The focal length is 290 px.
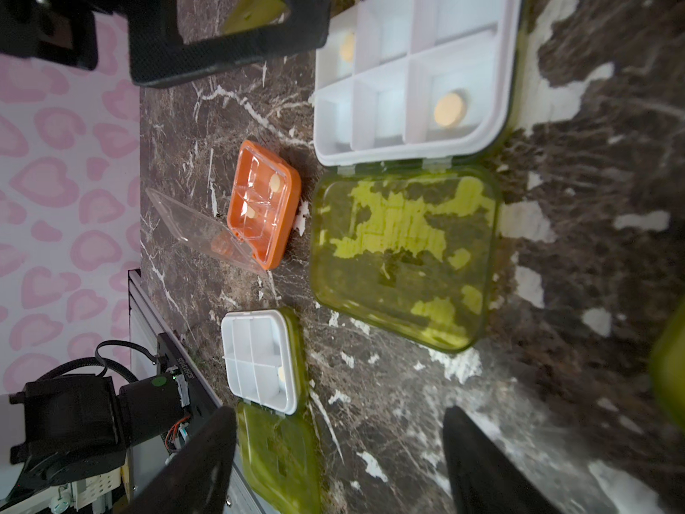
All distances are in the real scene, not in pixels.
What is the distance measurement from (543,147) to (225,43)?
12.0 cm

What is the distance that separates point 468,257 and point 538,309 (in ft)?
0.097

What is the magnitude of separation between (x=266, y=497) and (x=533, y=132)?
11.57 inches

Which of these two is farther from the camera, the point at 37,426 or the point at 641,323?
the point at 37,426

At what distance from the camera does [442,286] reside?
0.129 metres

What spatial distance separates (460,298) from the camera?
0.124 meters

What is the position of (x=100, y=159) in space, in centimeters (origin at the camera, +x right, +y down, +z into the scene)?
(-41.2, -15.5, 48.0)

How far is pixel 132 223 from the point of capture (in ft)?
1.762

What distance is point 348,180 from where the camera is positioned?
159 millimetres

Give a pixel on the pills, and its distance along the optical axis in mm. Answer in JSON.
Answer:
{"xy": [449, 109], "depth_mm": 112}

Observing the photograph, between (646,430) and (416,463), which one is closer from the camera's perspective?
(646,430)

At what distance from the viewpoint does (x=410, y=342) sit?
142mm

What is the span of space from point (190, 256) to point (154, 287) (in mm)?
172

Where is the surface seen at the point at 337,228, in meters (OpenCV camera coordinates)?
(-0.003, -0.016, 0.170)

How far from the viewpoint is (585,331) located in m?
0.097

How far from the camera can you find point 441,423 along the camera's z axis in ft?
0.440

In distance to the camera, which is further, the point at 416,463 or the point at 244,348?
the point at 244,348

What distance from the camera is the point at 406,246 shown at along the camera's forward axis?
5.49 inches
